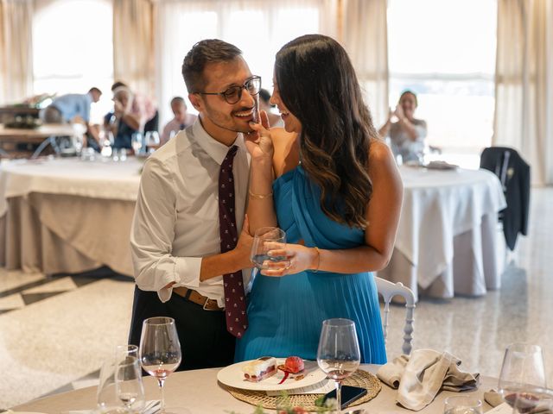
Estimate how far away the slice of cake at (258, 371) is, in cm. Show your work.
Edge pixels: (243, 375), (277, 364)
Real size ≈ 8.5 cm
Size in pixels = sqrt((277 - 243)^2 + (375 - 364)^2) = 36 px
Focal length ≈ 760 px
Distance = focal length * real size / size in pixels = 760 * 8.5 / 36 = 179.4 cm
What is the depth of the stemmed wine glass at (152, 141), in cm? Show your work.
Edge pixels: (152, 131), (152, 152)
Real size ≈ 16.9 cm
Size in pixels = 152 - 131 = 21 px
Distance = focal length * real size / size in pixels = 760 * 16.9 / 21 = 611.6 cm
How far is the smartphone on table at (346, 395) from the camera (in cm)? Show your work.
Edge pixels: (322, 404), (358, 386)
Real size ≈ 9.3 cm
Size in pixels = sqrt((358 - 322)^2 + (404 - 386)^2) = 40 px
Distance = focal length * real size / size in pixels = 760 * 9.3 / 40 = 176.7 cm
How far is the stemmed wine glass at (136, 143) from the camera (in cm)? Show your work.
Edge pixels: (137, 131), (136, 155)
Real size ≈ 20.0 cm
Size in pixels = sqrt((137 - 136)^2 + (155 - 131)^2) = 24 px
Distance = focal length * real size / size in pixels = 760 * 20.0 / 24 = 633.3 cm
